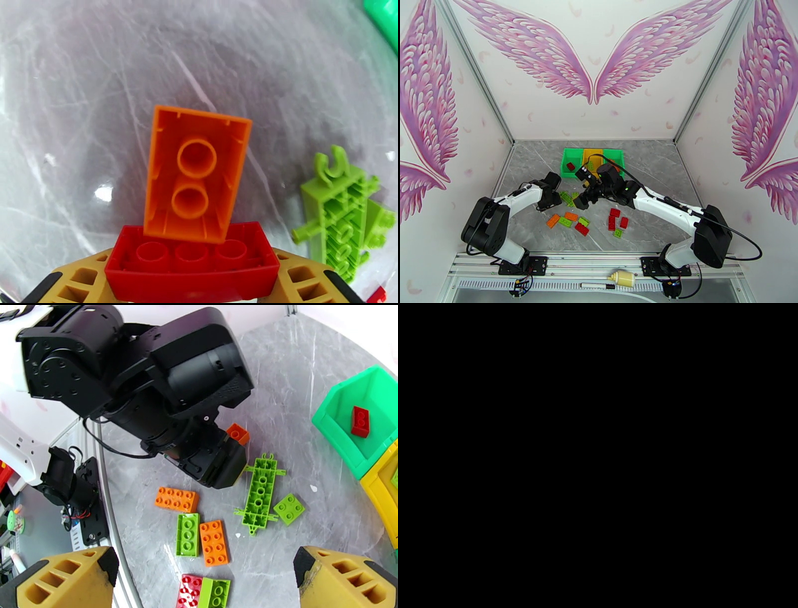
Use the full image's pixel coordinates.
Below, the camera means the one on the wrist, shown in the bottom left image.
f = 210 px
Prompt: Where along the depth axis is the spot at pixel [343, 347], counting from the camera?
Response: Maybe 0.375 m.

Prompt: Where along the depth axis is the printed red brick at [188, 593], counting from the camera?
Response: Maybe 0.233 m.

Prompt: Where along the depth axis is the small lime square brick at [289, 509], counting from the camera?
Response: Maybe 0.249 m.

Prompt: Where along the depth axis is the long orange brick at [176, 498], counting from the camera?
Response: Maybe 0.309 m.

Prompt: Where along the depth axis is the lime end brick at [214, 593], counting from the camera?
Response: Maybe 0.220 m.

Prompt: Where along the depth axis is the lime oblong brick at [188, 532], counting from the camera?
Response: Maybe 0.290 m.

